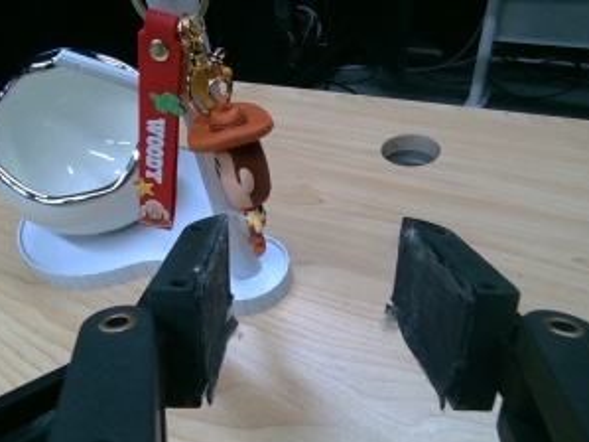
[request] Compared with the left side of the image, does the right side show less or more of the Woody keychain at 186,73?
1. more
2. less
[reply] 2
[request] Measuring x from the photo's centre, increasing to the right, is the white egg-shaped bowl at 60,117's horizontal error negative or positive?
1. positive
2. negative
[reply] 2
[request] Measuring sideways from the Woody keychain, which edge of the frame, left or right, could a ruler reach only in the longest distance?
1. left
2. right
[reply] 2
